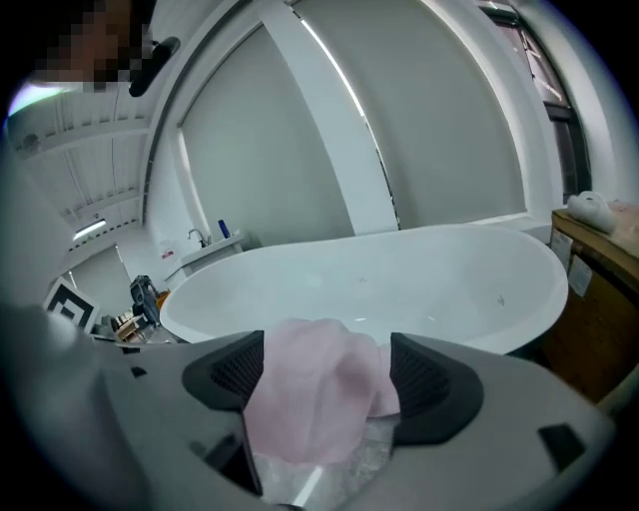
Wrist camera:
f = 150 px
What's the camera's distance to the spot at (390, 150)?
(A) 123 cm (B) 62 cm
B
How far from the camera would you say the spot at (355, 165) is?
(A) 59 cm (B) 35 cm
A
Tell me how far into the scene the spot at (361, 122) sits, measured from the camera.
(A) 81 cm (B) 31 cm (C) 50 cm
C
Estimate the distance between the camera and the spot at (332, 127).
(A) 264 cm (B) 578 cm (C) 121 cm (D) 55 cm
D
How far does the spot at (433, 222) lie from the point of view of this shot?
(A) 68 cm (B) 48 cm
A
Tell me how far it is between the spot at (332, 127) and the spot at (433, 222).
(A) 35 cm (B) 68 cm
B
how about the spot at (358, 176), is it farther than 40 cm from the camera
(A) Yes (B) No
A
